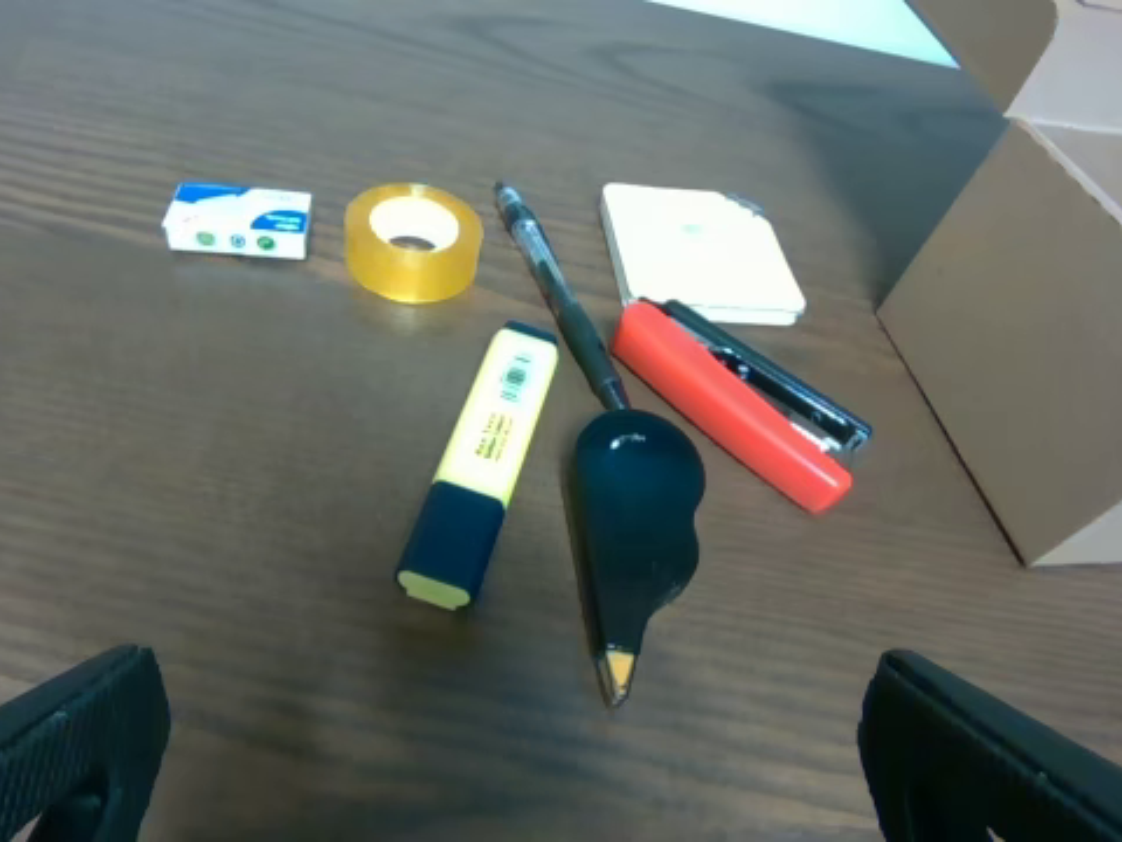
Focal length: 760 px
At full length, the white eraser at pixel [225, 218] measures close to 5 cm.
Of the glossy amber tape roll and the yellow highlighter, the one nearer the lens is the yellow highlighter.
Edge to edge, the glossy amber tape roll spans 5 cm.
The estimated depth of the white eraser at pixel [225, 218] from the camera is 29 cm.
